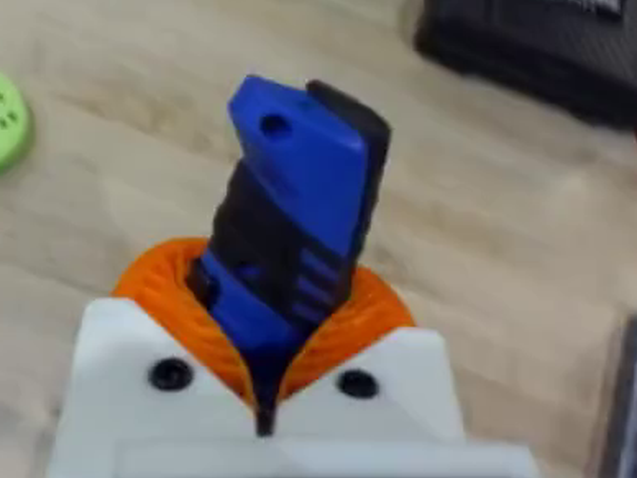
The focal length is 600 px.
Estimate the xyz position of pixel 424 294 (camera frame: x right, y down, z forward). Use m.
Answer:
(0.087, 0.046, 0.519)

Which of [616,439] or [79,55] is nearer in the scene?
[79,55]

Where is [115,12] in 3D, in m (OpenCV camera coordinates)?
(-0.174, -0.196, 0.495)

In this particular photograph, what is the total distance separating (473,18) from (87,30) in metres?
0.326

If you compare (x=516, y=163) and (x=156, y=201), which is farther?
(x=516, y=163)

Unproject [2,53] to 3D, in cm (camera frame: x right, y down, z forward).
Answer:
(-25.8, -15.2, 46.0)

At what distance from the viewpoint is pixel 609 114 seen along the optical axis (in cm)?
58.1

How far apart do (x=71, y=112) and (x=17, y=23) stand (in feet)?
0.297

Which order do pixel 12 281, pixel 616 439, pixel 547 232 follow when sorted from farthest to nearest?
pixel 547 232 > pixel 616 439 > pixel 12 281

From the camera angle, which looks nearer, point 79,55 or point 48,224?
point 48,224

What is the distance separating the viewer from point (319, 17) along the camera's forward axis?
0.549 meters

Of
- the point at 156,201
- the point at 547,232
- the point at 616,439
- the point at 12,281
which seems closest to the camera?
the point at 12,281

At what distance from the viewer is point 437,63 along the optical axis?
570 millimetres

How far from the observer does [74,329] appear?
1.425 feet

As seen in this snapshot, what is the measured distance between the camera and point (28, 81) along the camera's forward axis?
18.19 inches

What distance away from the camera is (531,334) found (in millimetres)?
538

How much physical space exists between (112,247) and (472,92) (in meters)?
0.356

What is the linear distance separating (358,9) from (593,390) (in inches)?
15.47

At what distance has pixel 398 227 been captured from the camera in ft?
1.725

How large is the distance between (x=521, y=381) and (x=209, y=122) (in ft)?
1.110

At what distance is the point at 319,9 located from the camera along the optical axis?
551 mm

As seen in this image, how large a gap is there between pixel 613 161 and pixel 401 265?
0.242 metres

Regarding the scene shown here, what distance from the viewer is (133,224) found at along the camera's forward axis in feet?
1.519
